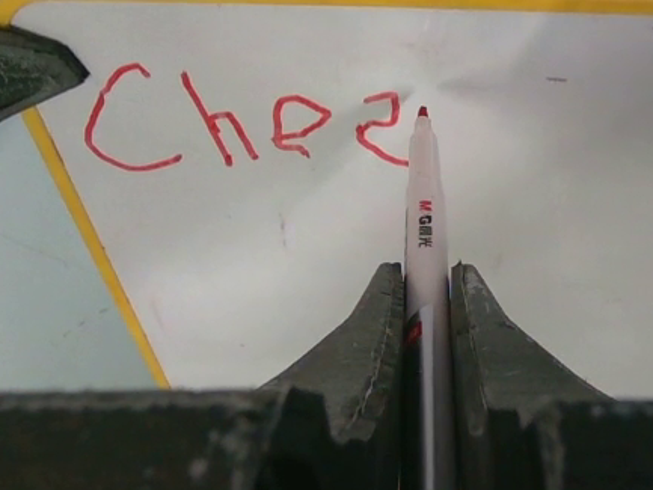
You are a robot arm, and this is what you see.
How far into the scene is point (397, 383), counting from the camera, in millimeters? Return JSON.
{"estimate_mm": 81}
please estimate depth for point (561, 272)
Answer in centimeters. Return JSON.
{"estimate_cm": 24.7}
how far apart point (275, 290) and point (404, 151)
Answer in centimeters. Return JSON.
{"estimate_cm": 9.5}
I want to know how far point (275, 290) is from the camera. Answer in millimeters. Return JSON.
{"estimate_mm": 285}
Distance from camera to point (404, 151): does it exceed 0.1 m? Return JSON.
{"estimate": true}
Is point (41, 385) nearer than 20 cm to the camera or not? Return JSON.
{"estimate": false}
